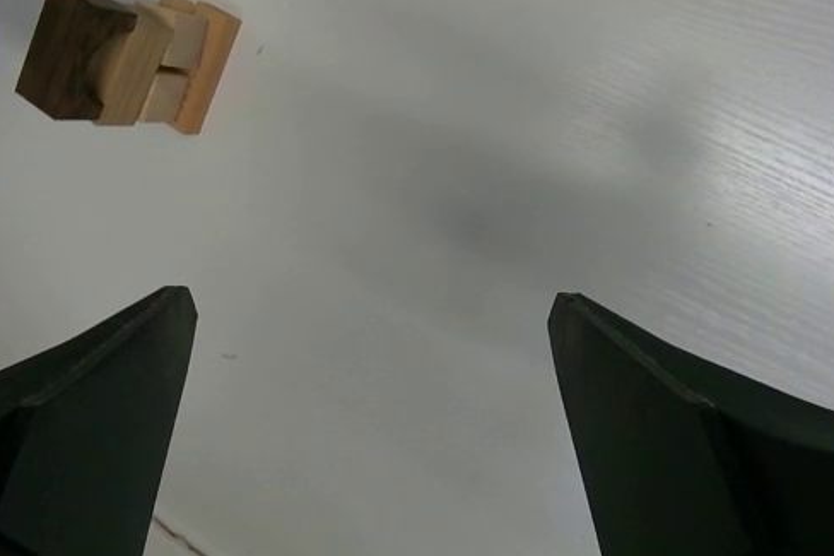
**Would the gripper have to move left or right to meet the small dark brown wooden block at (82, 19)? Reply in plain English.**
The small dark brown wooden block at (82, 19)? left.

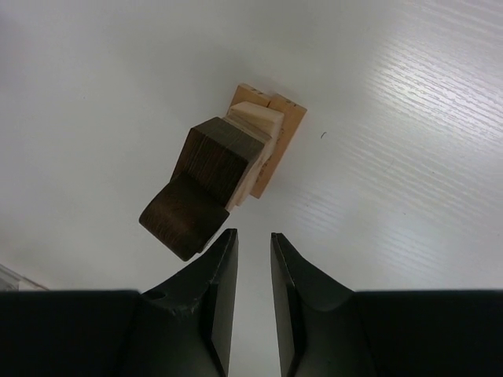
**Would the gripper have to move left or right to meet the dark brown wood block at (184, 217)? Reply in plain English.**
The dark brown wood block at (184, 217)? left.

